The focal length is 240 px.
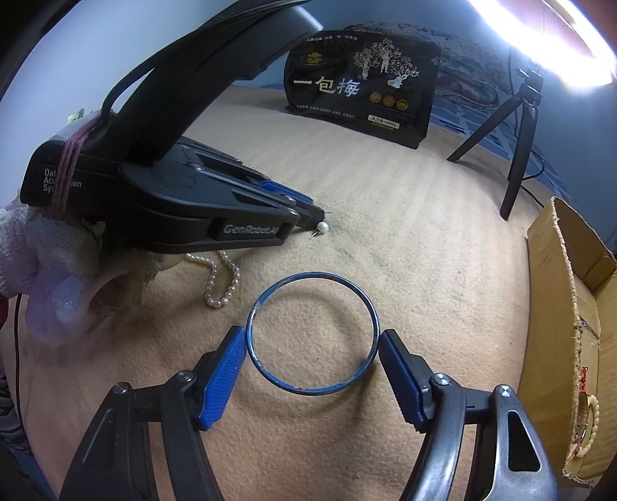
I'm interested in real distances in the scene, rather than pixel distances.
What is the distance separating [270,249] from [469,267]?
0.157 m

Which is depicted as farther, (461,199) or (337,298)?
(461,199)

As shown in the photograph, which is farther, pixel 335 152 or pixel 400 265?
pixel 335 152

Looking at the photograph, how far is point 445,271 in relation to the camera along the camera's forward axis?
159 millimetres

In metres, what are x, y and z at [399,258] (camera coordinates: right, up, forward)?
(0.065, 0.006, 0.165)

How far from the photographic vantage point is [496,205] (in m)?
0.221

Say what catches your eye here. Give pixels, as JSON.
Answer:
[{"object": "blue bangle", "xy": [311, 333]}]

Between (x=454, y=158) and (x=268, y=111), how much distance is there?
31.8 cm

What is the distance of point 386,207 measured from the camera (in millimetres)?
198

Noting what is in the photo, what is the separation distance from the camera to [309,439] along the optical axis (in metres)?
0.098

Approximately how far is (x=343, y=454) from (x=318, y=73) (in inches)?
17.35

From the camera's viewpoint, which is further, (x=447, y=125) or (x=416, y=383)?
(x=447, y=125)

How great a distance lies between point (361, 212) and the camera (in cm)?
19.3

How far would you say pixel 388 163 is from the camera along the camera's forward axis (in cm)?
24.6

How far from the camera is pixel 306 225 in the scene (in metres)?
0.175

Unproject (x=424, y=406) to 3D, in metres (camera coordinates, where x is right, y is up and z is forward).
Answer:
(0.038, -0.047, 0.063)

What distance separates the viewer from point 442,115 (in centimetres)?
48.0

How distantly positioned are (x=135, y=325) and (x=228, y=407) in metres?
0.089
